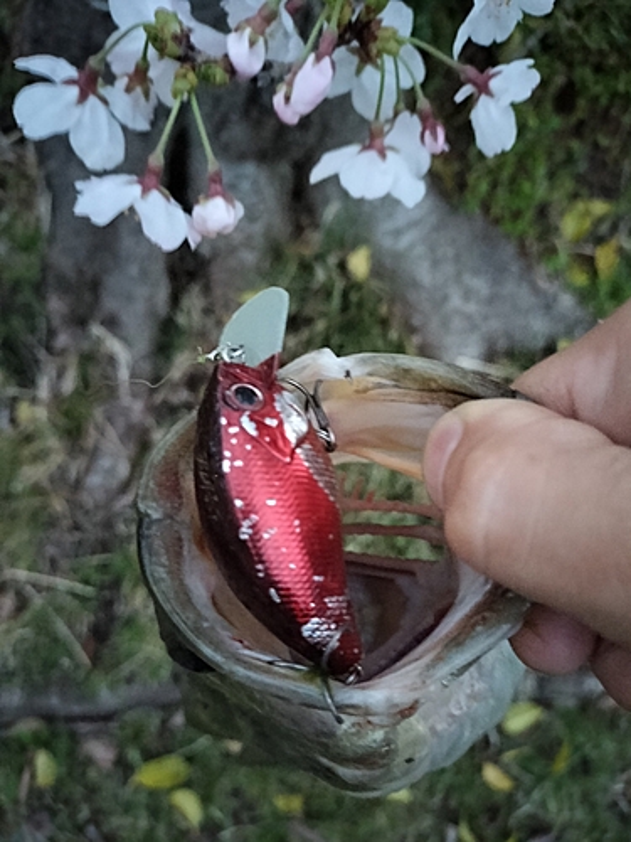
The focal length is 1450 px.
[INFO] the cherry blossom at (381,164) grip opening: 2.6 cm
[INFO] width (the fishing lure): 2.2 cm
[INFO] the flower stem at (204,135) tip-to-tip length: 1.5 cm
